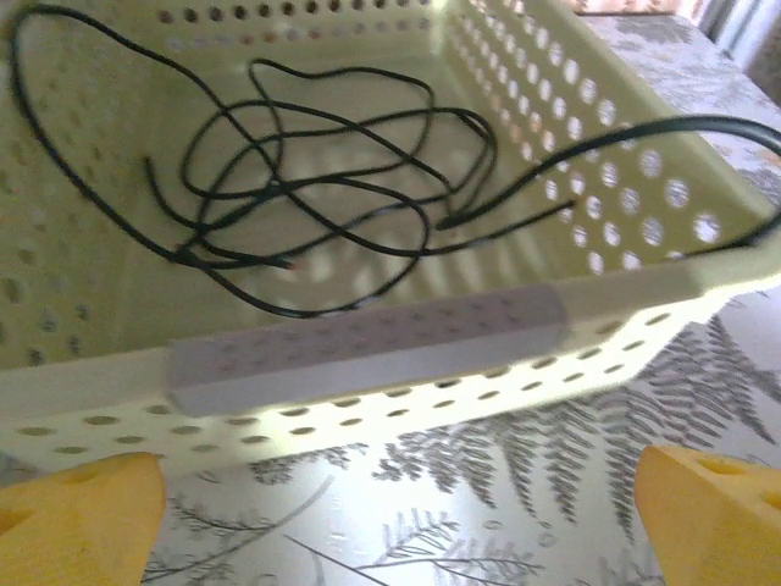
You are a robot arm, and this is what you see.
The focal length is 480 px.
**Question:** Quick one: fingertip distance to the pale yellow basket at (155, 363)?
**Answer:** 5.6 cm

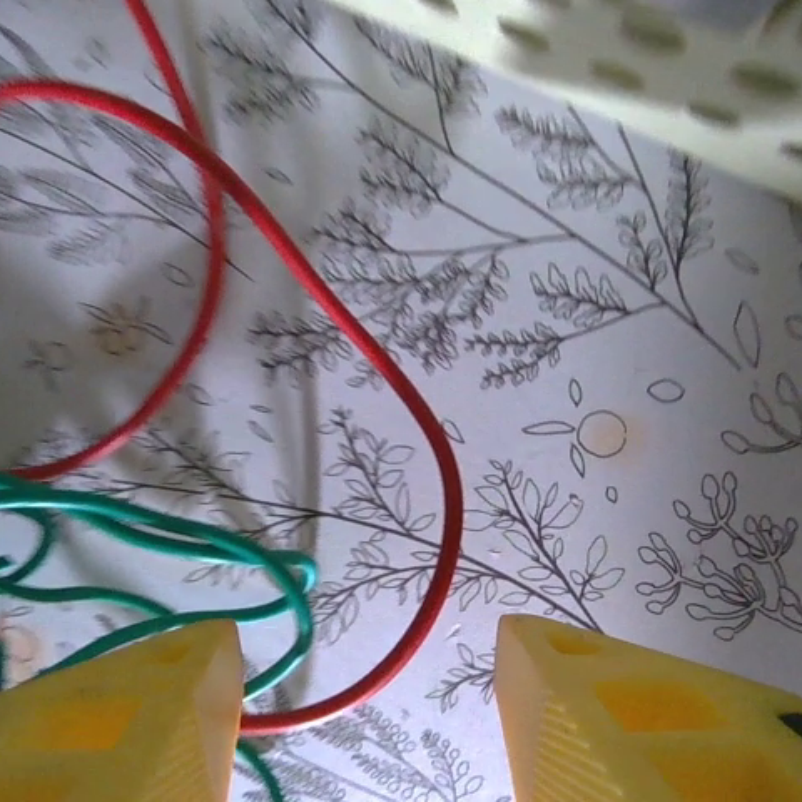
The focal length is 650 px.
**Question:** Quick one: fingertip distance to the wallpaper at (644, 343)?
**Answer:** 7.3 cm

